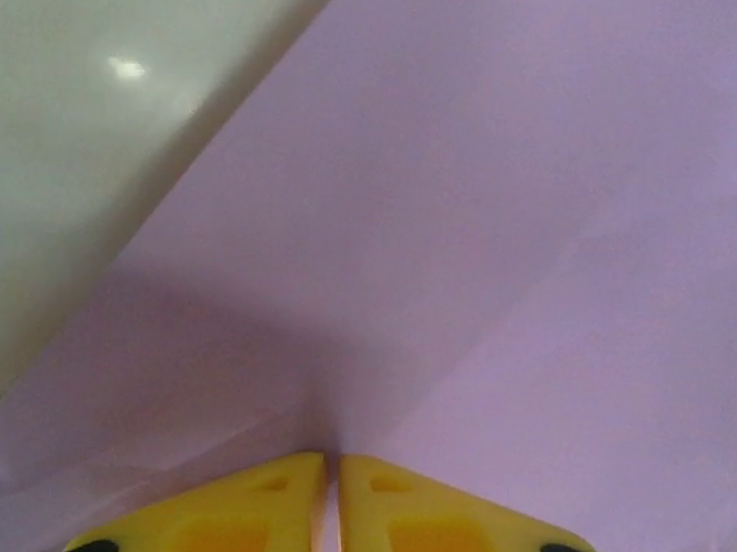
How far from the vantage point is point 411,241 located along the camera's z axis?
0.273ft

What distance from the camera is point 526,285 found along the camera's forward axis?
100 millimetres

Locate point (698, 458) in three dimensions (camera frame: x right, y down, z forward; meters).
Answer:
(0.091, 0.050, 0.172)

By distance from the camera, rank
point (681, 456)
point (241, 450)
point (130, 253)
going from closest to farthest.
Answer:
1. point (130, 253)
2. point (241, 450)
3. point (681, 456)

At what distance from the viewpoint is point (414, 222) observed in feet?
0.269

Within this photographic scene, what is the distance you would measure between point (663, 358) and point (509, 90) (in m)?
0.083

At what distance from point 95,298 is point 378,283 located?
0.037 metres

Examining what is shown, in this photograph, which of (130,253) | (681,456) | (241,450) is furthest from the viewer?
(681,456)

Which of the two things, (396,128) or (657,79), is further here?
(657,79)

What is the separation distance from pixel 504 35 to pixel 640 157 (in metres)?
0.038

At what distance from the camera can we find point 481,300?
96mm

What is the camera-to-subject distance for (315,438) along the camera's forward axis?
3.56 inches

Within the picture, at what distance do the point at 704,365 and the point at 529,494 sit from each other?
0.055m

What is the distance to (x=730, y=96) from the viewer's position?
4.21 inches

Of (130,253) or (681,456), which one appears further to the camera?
(681,456)

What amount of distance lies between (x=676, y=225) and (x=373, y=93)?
7.4cm

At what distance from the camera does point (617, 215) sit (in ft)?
0.343

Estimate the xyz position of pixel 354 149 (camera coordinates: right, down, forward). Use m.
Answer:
(-0.002, -0.015, 0.072)

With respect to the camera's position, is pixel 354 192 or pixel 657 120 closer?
pixel 354 192

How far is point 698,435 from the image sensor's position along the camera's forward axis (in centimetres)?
16.5

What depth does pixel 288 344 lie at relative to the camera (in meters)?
0.080

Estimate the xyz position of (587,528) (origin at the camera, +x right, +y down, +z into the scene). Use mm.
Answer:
(54, 63, 154)

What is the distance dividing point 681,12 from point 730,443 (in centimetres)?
13.7
